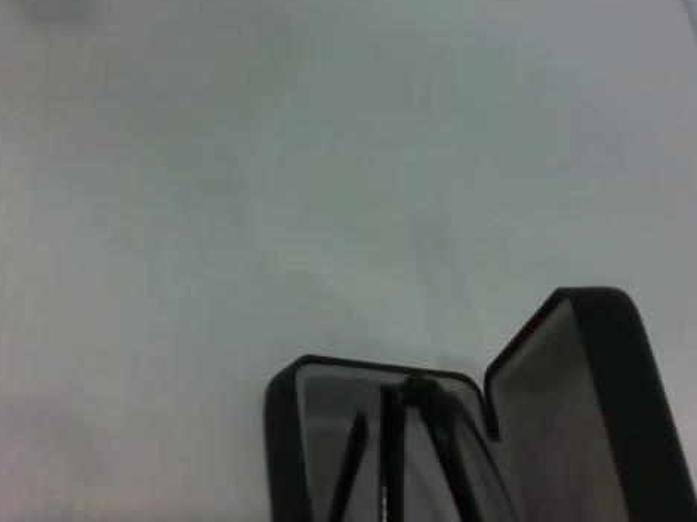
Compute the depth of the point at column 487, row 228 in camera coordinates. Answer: 0.298m
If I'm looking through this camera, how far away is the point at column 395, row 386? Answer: 0.235m
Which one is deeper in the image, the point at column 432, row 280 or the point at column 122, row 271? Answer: The point at column 432, row 280
